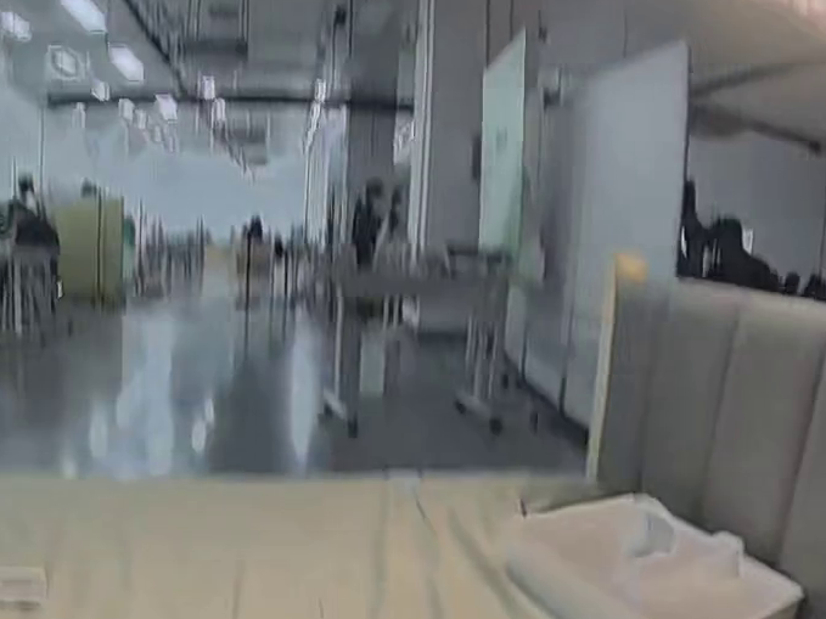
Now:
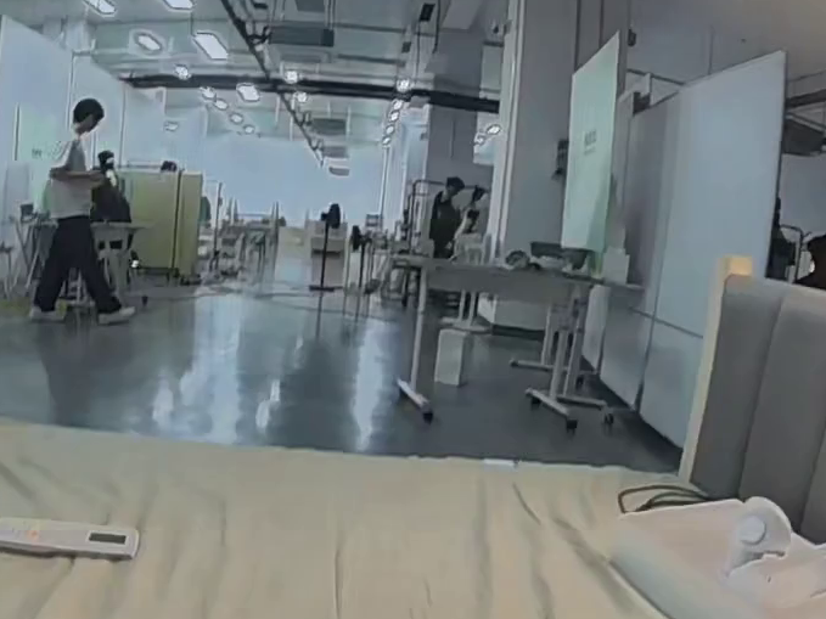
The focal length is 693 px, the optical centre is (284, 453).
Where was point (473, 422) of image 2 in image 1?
[399, 429]
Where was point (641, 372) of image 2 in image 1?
[563, 368]
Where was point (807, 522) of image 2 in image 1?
[704, 514]
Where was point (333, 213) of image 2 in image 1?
[255, 226]
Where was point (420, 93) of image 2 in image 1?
[338, 99]
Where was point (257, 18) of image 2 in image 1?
[171, 33]
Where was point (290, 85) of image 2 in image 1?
[208, 98]
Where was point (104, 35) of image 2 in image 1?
[19, 58]
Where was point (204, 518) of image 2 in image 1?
[110, 556]
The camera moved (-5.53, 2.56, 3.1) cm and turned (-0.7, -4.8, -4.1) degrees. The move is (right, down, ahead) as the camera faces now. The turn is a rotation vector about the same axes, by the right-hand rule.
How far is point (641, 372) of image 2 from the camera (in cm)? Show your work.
In image 1: (563, 368)
Lens distortion: too large to triangulate
Depth by eye ≈ 346.6 cm
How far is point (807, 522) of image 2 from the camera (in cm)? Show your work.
In image 1: (704, 514)
Lens distortion: too large to triangulate
Depth by eye ≈ 71.5 cm
